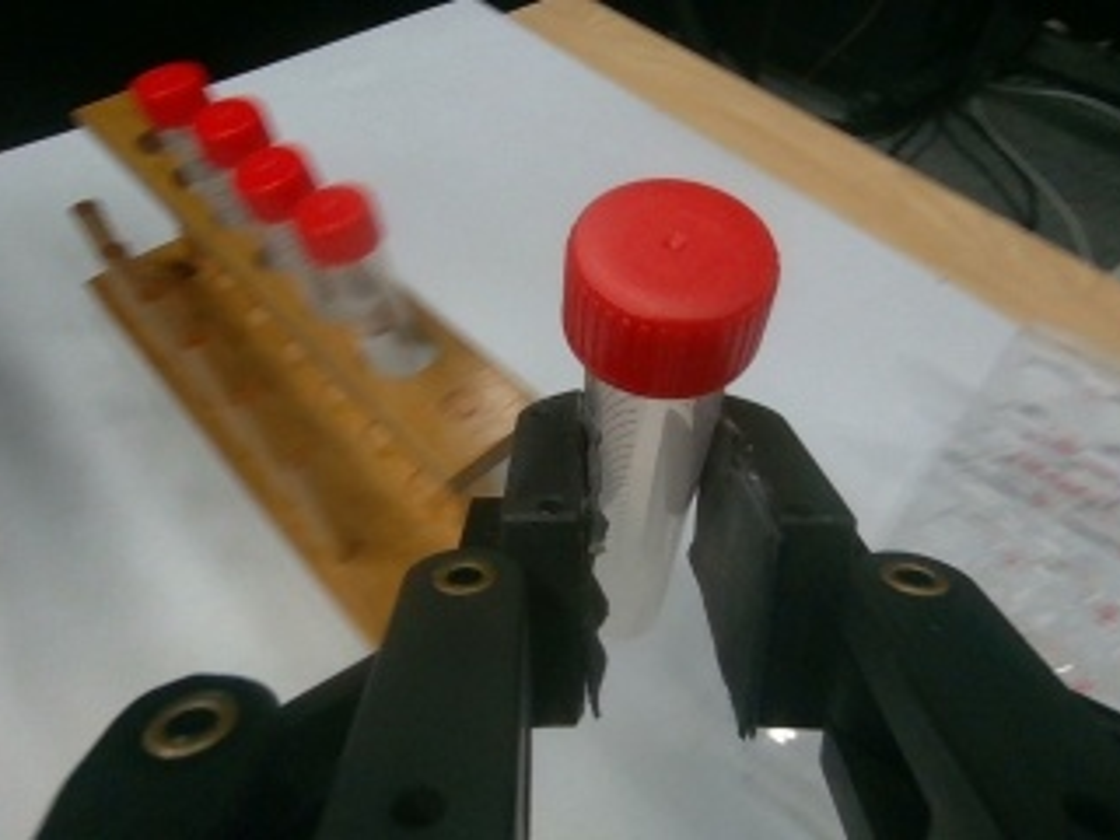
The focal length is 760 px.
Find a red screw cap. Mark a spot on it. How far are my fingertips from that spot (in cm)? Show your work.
Where the fingertips would meet: pixel (629, 477), depth ≈ 11.2 cm
Red screw cap: pixel (337, 218), depth ≈ 18.3 cm
Ahead = object depth - fingertip depth = 18.3 - 11.2 = 7.1 cm
Right of the fingertips ≈ -6.4 cm
Down from the fingertips ≈ -5.7 cm
Straight-line distance = √(ahead² + right² + down²) = √(7.1² + (-6.4)² + (-5.7)²) = 11.1 cm
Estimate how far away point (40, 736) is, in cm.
23.4
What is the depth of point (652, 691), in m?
0.246
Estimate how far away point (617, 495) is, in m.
0.092
